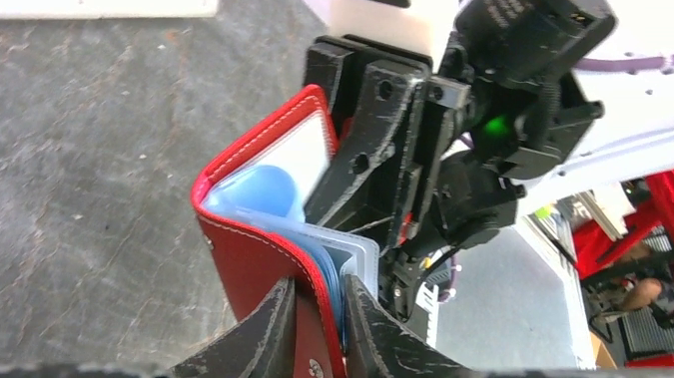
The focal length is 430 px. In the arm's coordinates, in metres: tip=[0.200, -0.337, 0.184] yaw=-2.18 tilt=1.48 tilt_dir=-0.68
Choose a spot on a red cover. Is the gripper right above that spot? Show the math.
Red cover: at (257, 257)
Where the gripper would land: (318, 285)
Offset right in the image ~ -0.022 m
Offset up in the image ~ 0.005 m
Image right, in the arm's axes = (cos(yaw), sin(yaw)) = (cos(-2.18), sin(-2.18)) = (-0.572, -0.820)
Image up, in the arm's axes = (-sin(yaw), cos(yaw)) = (0.820, -0.572)
Move = offset right * image right + offset up * image up = -0.022 * (-0.572, -0.820) + 0.005 * (0.820, -0.572) = (0.017, 0.015) m
Goal = tip + move = (0.200, -0.337) + (0.017, 0.015) = (0.217, -0.322) m
Length of the move = sqrt(0.017**2 + 0.015**2) = 0.023 m
Lined up (within 0.02 m)? 0.023 >= 0.02, so no
